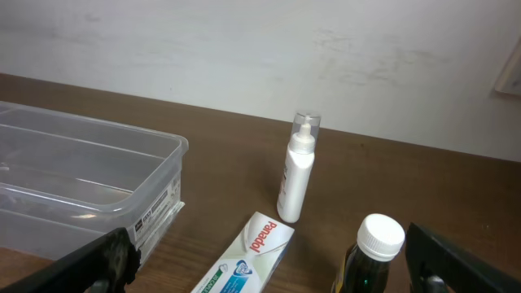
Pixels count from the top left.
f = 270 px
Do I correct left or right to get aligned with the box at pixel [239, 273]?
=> The box at pixel [239, 273]? left.
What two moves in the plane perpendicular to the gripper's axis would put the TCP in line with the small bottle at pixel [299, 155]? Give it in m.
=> You'd move 0.045 meters right and 0.064 meters down.
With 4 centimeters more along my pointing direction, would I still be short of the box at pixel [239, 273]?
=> yes
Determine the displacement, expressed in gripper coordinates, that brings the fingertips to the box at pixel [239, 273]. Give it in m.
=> The gripper should go 0.018 meters left, 0.138 meters down and 0.100 meters forward.
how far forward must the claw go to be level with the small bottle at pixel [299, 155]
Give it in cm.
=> Around 19.8 centimeters forward.
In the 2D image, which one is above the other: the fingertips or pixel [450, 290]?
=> The fingertips appear above pixel [450, 290] in the 2D image.
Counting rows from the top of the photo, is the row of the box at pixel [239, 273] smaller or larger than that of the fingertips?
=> The row number is larger for the box at pixel [239, 273].
